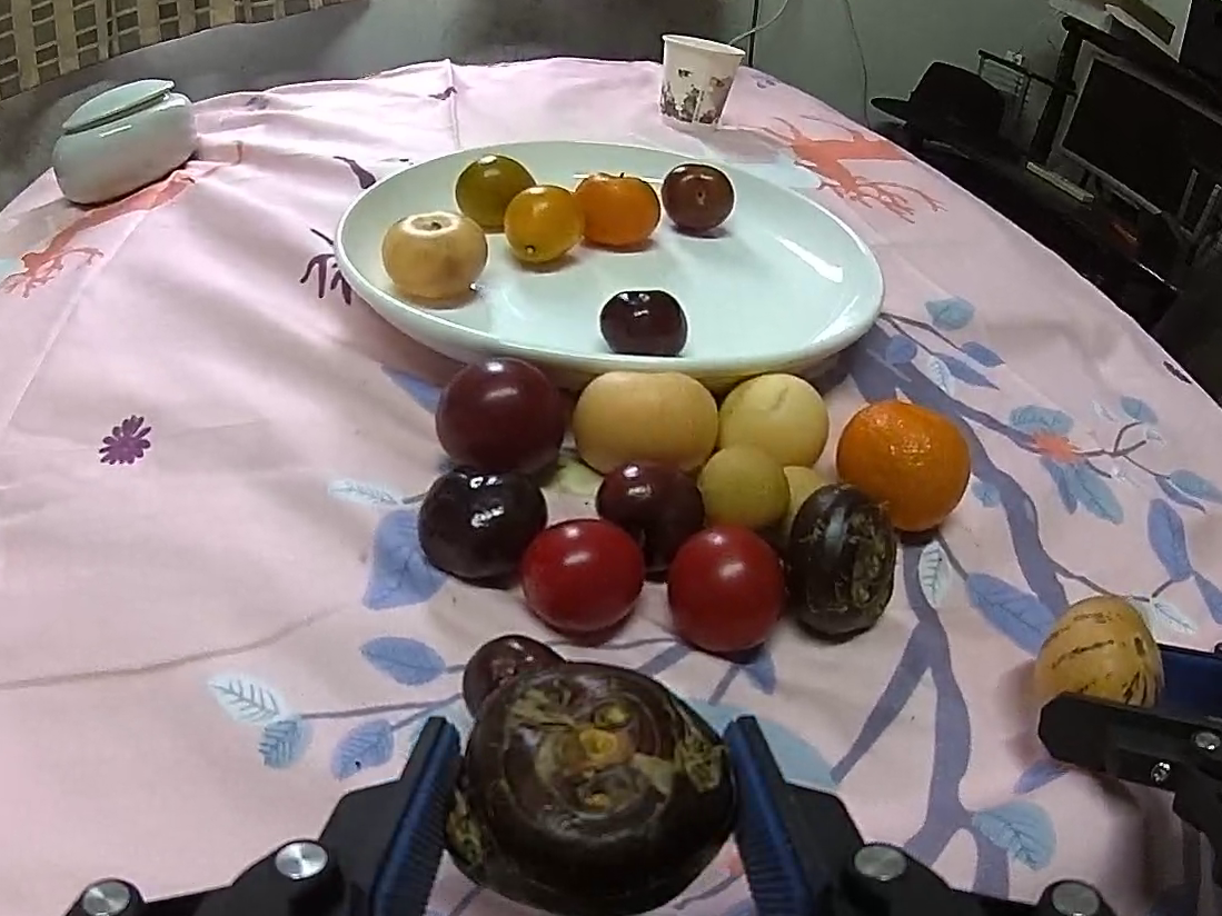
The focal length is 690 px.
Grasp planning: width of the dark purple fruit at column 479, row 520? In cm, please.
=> Best guess: 3.4 cm.
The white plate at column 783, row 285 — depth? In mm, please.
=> Roughly 317 mm from the viewpoint.
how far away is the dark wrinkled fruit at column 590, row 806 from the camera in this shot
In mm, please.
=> 97 mm from the camera.
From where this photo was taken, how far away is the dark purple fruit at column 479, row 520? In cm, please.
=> Its depth is about 18.2 cm.
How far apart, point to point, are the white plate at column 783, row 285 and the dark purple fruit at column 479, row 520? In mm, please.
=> Close to 225 mm.
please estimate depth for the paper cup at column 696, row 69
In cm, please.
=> It's 46.3 cm away.
